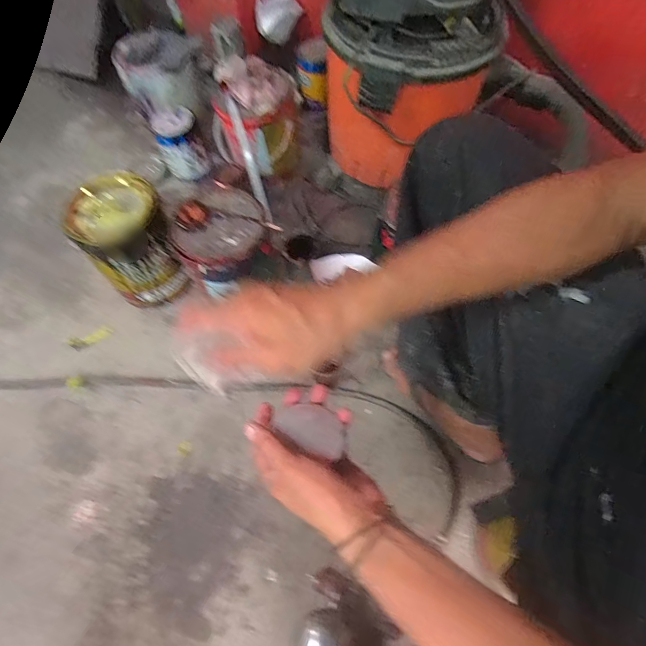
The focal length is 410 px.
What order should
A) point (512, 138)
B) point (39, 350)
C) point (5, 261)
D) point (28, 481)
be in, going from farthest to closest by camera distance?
point (5, 261)
point (39, 350)
point (28, 481)
point (512, 138)

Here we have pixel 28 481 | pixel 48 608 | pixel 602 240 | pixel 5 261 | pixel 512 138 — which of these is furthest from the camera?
pixel 5 261

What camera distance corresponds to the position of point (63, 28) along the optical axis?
3.780 feet

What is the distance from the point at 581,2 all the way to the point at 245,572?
1.171m

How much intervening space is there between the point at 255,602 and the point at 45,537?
1.157 feet

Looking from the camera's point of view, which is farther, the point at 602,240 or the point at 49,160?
the point at 49,160

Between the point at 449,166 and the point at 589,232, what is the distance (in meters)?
0.145

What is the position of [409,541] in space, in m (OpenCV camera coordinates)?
(0.070, 0.178, 0.330)

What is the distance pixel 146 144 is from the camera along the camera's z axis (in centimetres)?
109.1

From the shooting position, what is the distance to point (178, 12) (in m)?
1.208

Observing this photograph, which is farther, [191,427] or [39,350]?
[39,350]

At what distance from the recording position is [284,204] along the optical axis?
928 millimetres

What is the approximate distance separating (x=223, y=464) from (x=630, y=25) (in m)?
1.091

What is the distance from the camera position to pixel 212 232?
689mm

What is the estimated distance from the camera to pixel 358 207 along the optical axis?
962 mm

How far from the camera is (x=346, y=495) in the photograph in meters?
0.346

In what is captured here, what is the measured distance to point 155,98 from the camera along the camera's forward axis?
0.941m

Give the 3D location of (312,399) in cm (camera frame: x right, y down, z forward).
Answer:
(-1.1, 8.3, 44.0)

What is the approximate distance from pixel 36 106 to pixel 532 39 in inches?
51.69

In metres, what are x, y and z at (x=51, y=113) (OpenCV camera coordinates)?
(-0.791, -0.610, 1.183)

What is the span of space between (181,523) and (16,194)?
93.2 cm

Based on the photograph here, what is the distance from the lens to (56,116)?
3.848ft

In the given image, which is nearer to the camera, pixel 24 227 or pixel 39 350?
pixel 39 350
